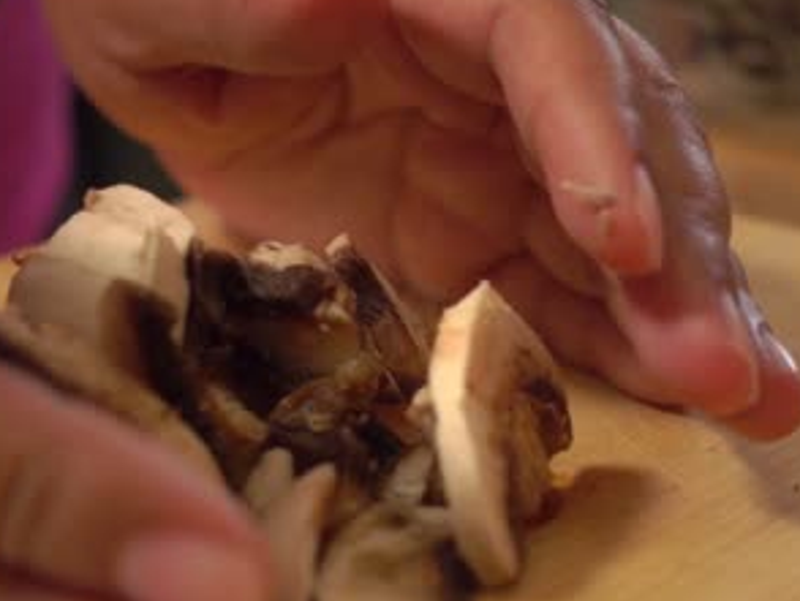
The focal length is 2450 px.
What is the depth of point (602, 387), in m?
0.41
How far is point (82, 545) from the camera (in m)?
0.29
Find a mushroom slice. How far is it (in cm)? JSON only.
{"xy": [50, 365], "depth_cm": 31.8}
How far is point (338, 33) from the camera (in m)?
0.41
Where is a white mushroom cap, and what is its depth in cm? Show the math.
Pixel: (488, 428)
Edge pixels: (485, 284), (491, 586)
Size in the image = √((491 - 485)² + (586 - 284)²) = 302 px
True size ≈ 4.1 cm
Distance = focal length · true size / size in the image = 2450 · 4.1 / 302 = 33.3 cm
